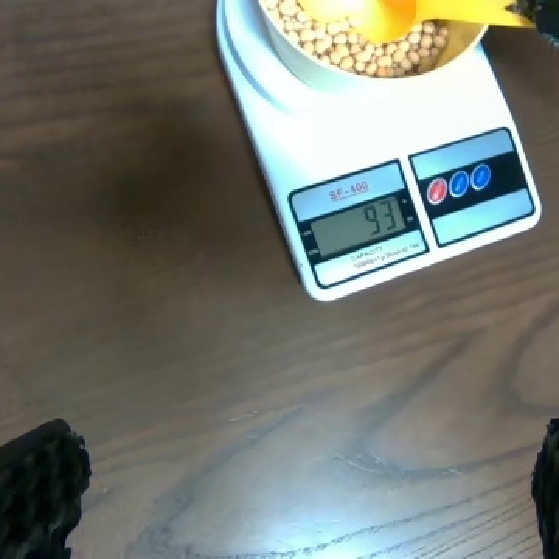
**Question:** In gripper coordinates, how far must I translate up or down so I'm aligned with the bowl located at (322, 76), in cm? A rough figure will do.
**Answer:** The TCP, moving up or down in the end effector's frame to center on the bowl located at (322, 76), needs to go 5 centimeters up.

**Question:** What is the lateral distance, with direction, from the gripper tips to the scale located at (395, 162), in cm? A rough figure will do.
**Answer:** Maybe 4 centimeters to the right.

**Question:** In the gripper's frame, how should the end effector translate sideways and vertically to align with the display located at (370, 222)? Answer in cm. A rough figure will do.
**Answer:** It's 3 centimeters to the right and 2 centimeters down in the gripper's frame.

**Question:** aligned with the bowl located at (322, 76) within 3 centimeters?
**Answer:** no

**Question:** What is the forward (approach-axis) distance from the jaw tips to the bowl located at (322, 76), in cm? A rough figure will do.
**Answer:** 18 centimeters from the fingertips.

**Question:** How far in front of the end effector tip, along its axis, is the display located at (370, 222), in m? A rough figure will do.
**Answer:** About 0.19 meters along the axis.

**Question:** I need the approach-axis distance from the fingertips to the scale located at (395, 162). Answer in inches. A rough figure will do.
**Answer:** Approximately 8 inches.

